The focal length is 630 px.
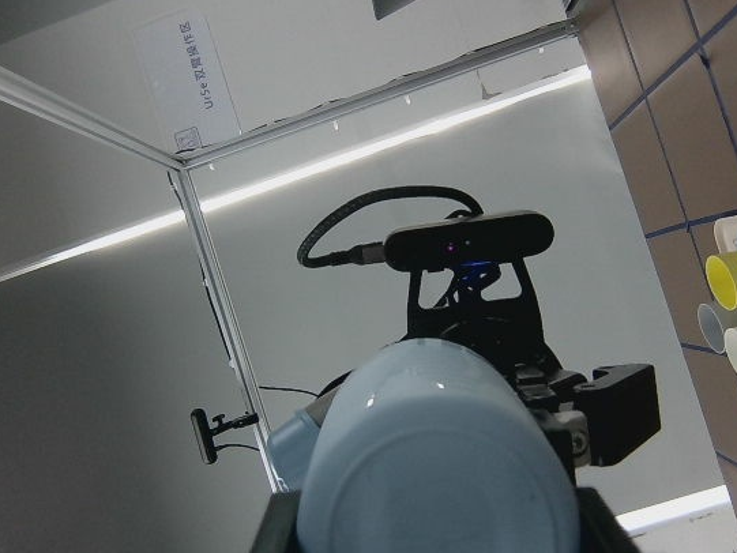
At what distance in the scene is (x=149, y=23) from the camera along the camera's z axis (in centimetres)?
276.1

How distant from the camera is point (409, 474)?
0.136m

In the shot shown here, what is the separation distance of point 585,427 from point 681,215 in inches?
40.01

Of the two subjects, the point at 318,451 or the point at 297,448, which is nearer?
the point at 318,451

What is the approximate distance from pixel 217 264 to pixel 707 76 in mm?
1031

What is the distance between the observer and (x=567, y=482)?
138mm

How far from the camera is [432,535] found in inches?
5.38

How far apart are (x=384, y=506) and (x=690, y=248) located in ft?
3.727

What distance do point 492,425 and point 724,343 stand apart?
0.928 m

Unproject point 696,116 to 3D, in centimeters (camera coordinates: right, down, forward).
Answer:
(49.1, -23.9, 93.8)

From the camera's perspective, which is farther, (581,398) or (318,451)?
(581,398)

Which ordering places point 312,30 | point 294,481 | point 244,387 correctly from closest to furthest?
point 294,481, point 244,387, point 312,30

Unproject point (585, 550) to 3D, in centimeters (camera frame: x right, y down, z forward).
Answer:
(4.4, 5.6, 12.6)

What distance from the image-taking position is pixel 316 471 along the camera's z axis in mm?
141

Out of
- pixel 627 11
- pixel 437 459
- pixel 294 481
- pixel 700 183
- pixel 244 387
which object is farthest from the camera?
pixel 244 387

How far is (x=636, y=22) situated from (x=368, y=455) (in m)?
1.104

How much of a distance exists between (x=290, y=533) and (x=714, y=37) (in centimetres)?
90.8

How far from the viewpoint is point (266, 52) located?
269.7cm

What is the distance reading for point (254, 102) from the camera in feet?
8.875

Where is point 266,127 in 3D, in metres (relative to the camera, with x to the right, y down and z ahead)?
(-0.231, -0.337, 1.449)

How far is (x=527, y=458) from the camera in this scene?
13.6 cm

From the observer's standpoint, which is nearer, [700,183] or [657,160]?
[700,183]

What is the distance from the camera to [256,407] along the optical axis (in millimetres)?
1424
